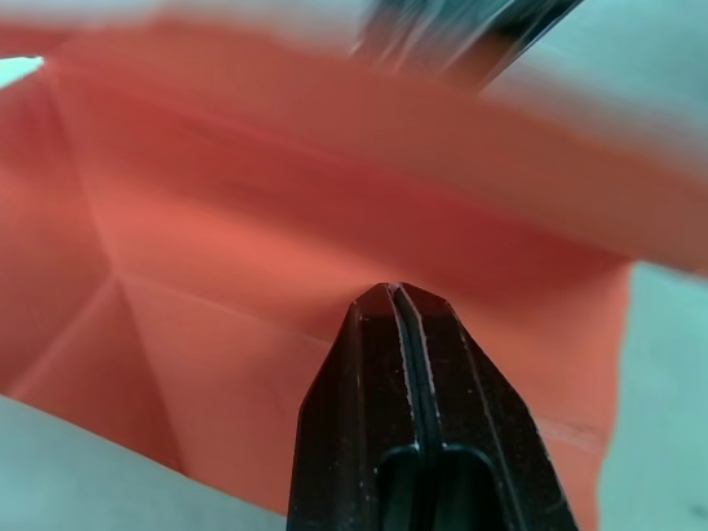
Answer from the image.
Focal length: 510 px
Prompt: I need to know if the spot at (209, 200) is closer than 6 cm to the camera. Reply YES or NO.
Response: NO.

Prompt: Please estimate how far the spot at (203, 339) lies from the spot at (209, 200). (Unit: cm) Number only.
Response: 3

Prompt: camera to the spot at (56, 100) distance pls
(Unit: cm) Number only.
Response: 10

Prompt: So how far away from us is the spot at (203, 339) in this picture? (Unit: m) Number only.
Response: 0.11

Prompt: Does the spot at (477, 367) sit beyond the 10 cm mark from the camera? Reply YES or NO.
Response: NO.

